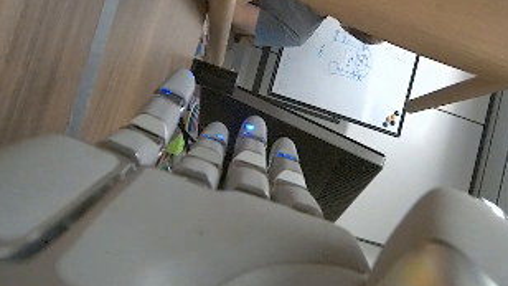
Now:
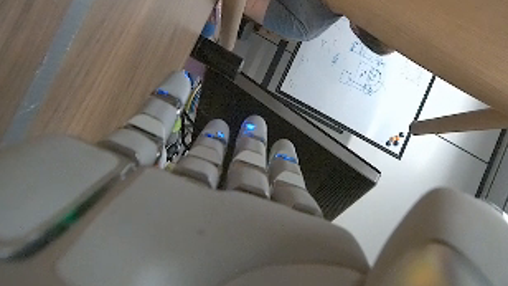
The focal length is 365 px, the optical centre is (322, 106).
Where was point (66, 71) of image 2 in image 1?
[88, 122]
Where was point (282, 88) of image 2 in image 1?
[273, 90]
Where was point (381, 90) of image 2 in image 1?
[370, 73]
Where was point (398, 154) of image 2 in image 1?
[396, 132]
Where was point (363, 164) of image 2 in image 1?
[366, 150]
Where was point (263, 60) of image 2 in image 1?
[249, 65]
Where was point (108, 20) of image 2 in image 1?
[116, 67]
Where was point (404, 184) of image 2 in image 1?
[407, 160]
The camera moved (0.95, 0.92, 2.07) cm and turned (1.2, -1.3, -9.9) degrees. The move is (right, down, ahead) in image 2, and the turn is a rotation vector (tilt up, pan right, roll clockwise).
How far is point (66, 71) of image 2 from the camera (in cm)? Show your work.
Match in image 1: (88, 122)
Lens distortion: small
Without the rotation = (88, 122) rotated by (-1.2, 1.3, 9.9) degrees = (100, 90)
Shift in x = 100 - 66 = 34 px
Pixels from centre = 100 - 322 = -222 px
Depth = (focal length · move right - pixels from centre · move ahead) / shift = (365 · 0.95 - (-222) · 2.07) / 34 = (346.75 - (-459.54)) / 34 = 806.29 / 34 = 23.7 cm
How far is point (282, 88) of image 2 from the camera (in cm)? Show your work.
Match in image 1: (273, 90)
Lens distortion: small
Without the rotation = (273, 90) rotated by (-1.2, 1.3, 9.9) degrees = (284, 90)
Shift in x = 284 - 282 = 2 px, too small to triangulate
Depth by eye ≈ 216.7 cm
